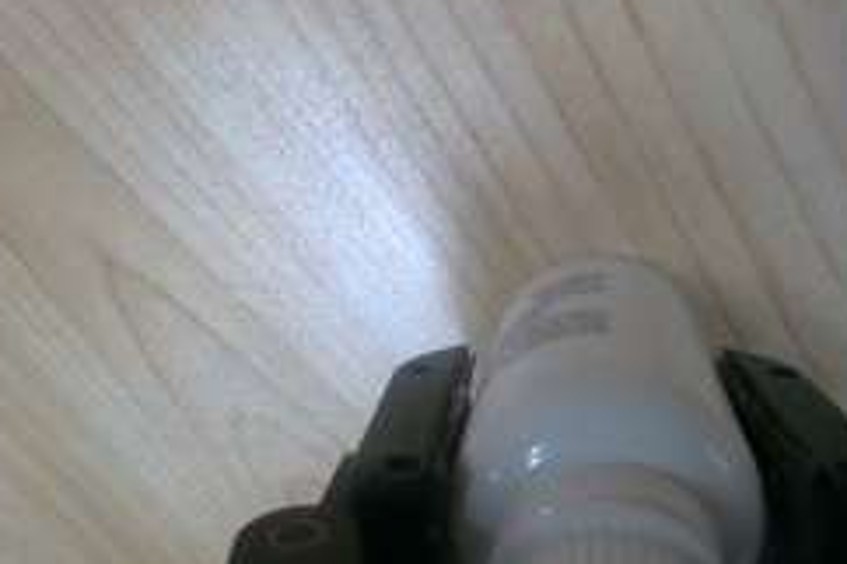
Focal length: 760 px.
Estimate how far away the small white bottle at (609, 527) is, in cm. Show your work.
True span ≈ 3.1 cm
Edge pixels: (456, 527), (761, 527)
Span in the image = 761 − 456 = 305 px
Distance = focal length × true span / span in the image = 760 × 3.1 / 305 = 7.7 cm
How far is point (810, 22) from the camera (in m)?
0.097
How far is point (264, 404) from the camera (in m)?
0.126
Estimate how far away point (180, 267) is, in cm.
11.8
